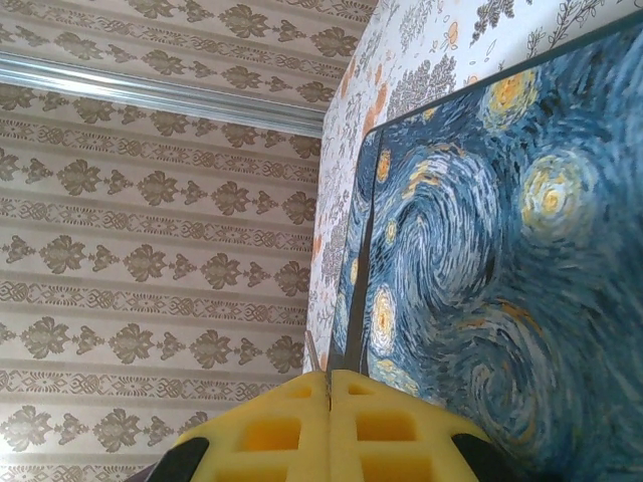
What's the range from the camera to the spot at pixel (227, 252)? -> It's about 74.2 cm away.
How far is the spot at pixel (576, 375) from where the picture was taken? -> About 6.1 cm.
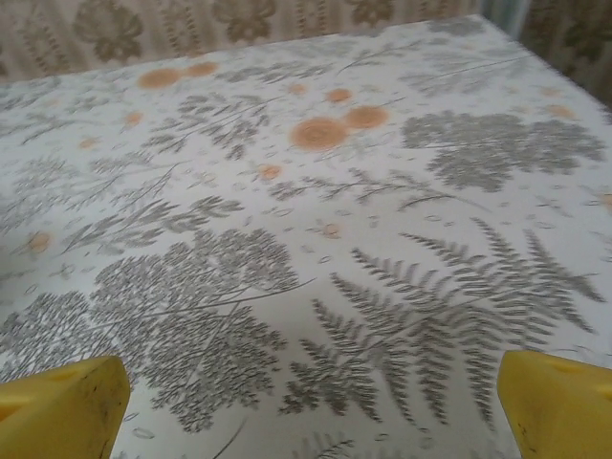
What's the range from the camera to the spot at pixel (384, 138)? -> It's about 26.7 cm away.
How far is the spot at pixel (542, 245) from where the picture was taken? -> About 19.7 cm.
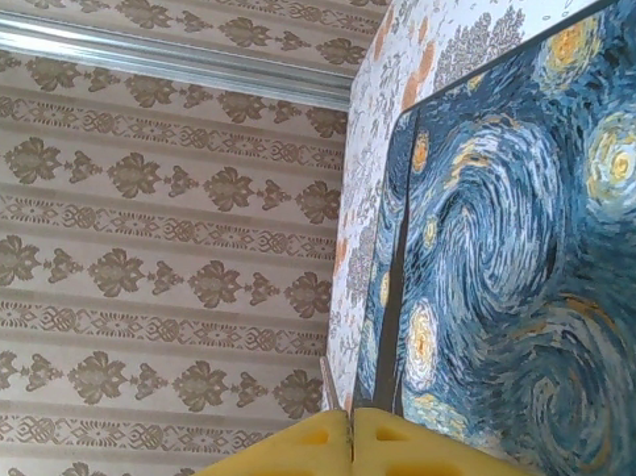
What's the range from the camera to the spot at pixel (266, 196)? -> It's about 77.9 cm away.
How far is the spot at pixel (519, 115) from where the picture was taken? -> About 10.4 cm.
